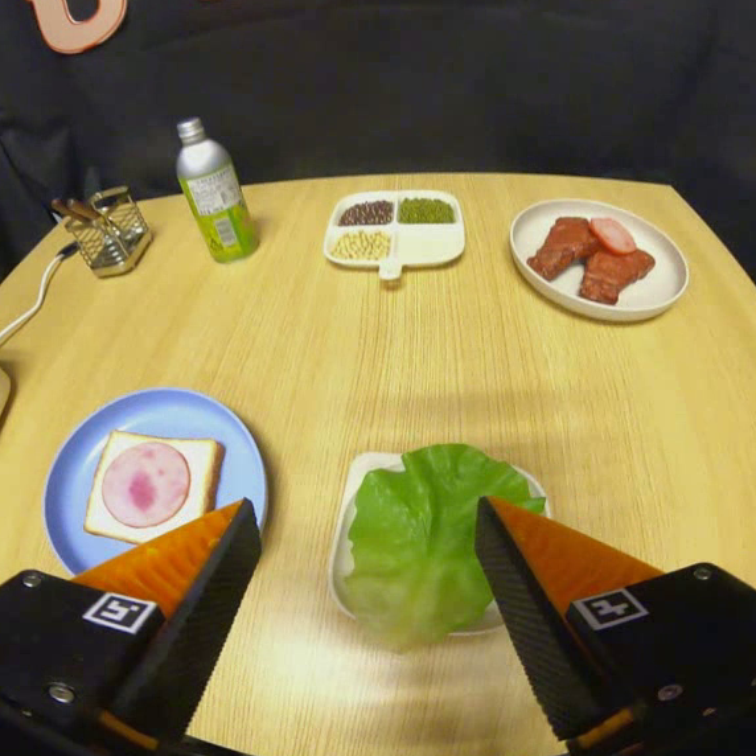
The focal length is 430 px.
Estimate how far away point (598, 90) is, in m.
0.48
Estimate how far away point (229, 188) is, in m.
0.44
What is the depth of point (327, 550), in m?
0.25
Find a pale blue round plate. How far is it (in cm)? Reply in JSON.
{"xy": [167, 413], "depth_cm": 33.0}
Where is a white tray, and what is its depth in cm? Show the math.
Pixel: (426, 245)
Edges: (325, 235), (464, 235)
Span in pixels = 464 - 325 = 139 px
Real span ~ 16.0 cm
Distance = focal length * real span / span in pixels = 430 * 16.0 / 139 = 49.5 cm
